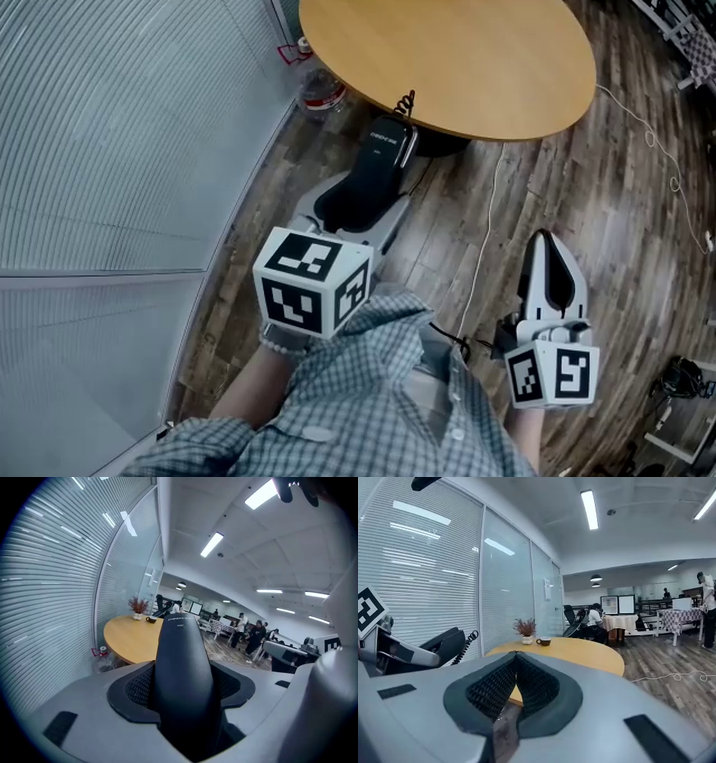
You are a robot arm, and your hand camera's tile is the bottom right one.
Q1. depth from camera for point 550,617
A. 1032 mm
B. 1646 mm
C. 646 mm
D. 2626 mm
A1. D

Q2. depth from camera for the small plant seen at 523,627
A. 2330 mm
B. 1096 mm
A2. B

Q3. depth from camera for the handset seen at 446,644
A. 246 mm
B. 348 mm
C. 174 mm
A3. C

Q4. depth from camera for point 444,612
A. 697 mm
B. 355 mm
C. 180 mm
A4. A

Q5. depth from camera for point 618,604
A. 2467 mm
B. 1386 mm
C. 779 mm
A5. A

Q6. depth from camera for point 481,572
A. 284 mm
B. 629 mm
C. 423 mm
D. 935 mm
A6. D

